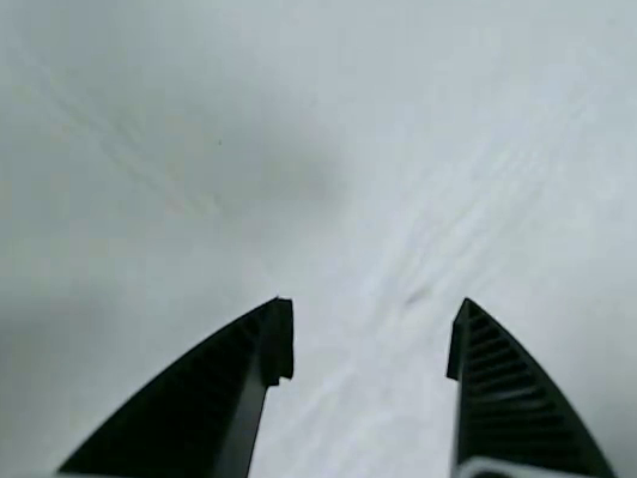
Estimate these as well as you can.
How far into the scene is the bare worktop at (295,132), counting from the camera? 17 centimeters
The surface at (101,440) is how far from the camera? 9 centimeters
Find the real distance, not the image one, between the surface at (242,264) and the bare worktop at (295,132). 4 centimeters
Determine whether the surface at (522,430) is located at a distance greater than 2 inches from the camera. yes
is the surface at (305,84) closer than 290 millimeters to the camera yes
